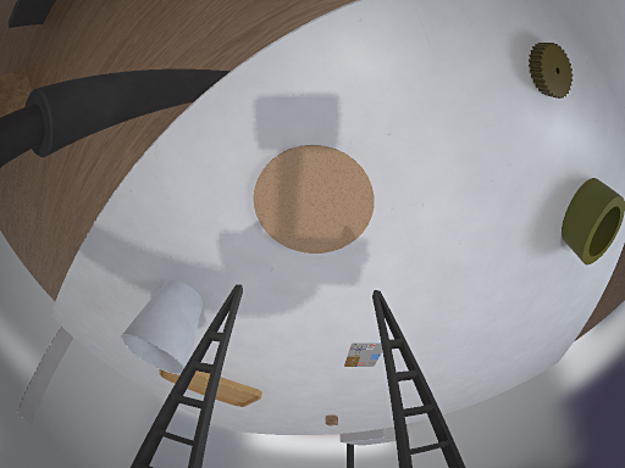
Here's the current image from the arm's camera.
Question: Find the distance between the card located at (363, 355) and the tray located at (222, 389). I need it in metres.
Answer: 0.413m

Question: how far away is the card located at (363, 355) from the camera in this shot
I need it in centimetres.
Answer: 35.0cm

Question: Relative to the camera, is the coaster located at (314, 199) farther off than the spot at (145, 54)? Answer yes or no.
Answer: no

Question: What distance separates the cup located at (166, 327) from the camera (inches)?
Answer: 8.4in

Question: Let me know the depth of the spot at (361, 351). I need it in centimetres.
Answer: 34.3cm

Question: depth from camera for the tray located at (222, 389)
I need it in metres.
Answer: 0.514m

